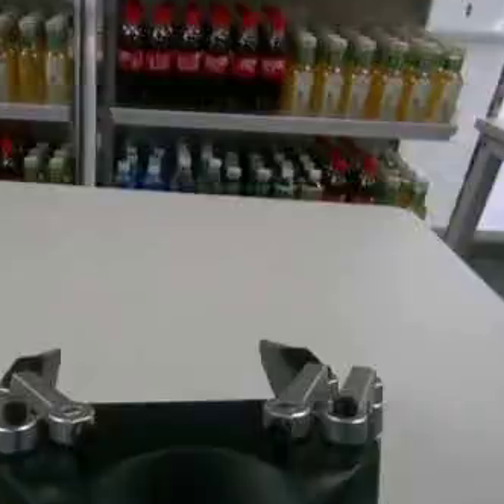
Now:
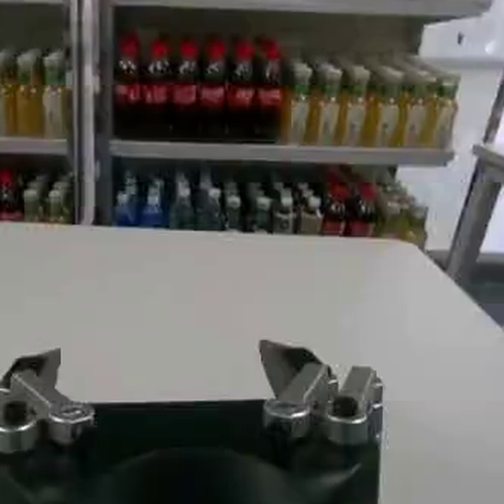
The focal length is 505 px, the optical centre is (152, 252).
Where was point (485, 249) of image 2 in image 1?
[482, 226]
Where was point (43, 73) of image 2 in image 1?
[45, 38]
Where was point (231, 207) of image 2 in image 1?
[231, 177]
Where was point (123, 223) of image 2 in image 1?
[125, 188]
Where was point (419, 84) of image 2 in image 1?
[425, 56]
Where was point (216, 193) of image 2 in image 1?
[217, 163]
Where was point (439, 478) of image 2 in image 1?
[422, 429]
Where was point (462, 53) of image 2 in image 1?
[469, 27]
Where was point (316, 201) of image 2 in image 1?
[317, 173]
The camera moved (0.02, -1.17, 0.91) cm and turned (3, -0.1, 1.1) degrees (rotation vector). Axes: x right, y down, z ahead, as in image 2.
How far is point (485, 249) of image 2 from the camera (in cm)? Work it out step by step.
In image 1: (482, 226)
Lens distortion: small
With the camera's turn undone = (482, 226) rotated by (-3, 0.1, -1.1) degrees = (482, 246)
Parallax in x = 482 - 485 = -3 px, too small to triangulate
Depth by eye ≈ 214.9 cm
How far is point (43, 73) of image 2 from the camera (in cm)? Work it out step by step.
In image 1: (45, 38)
Lens distortion: small
With the camera's turn undone = (45, 38) rotated by (-3, 0.1, -1.1) degrees = (44, 71)
Parallax in y = 71 - 73 = -2 px, too small to triangulate
Depth by eye ≈ 128.1 cm
